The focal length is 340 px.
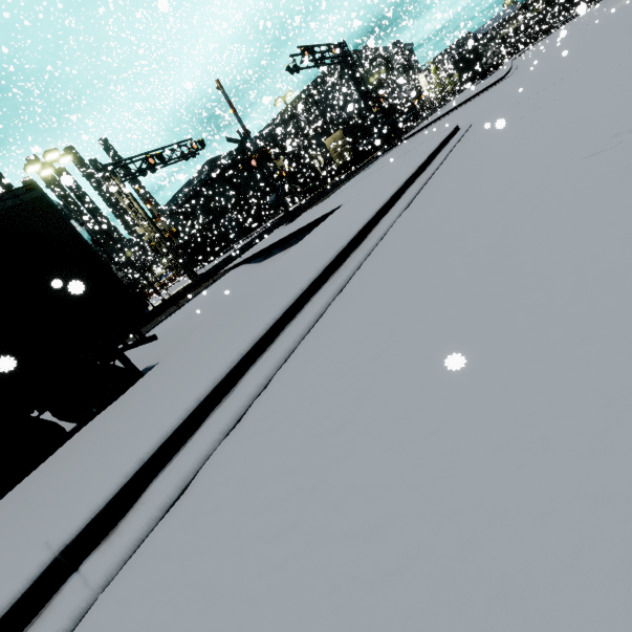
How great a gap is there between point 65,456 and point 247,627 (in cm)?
387

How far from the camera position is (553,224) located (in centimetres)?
270

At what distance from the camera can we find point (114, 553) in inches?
87.3

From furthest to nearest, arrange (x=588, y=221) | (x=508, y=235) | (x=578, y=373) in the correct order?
(x=508, y=235), (x=588, y=221), (x=578, y=373)

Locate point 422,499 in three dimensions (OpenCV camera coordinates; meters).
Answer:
(0.45, 0.78, 1.42)

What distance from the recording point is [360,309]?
3.49 metres

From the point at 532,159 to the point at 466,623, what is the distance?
518 cm

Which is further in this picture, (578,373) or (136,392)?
(136,392)

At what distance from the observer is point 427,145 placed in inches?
459

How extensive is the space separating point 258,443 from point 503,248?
8.35ft

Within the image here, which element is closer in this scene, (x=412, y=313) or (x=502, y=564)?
(x=502, y=564)

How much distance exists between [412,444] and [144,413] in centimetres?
319

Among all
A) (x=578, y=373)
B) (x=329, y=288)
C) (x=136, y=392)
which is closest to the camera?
(x=578, y=373)

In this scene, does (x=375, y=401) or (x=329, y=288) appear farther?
(x=329, y=288)

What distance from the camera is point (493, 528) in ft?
3.92

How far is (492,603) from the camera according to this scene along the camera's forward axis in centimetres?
102

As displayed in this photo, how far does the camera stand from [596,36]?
1315cm

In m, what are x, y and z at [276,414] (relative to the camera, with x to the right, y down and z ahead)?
(-0.31, 0.78, 2.68)

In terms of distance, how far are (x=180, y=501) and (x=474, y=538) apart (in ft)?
6.70

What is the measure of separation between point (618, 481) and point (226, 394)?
116 inches

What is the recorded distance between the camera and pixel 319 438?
7.00ft

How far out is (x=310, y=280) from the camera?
14.9 ft

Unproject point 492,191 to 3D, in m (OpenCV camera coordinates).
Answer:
(2.29, -1.63, 4.32)
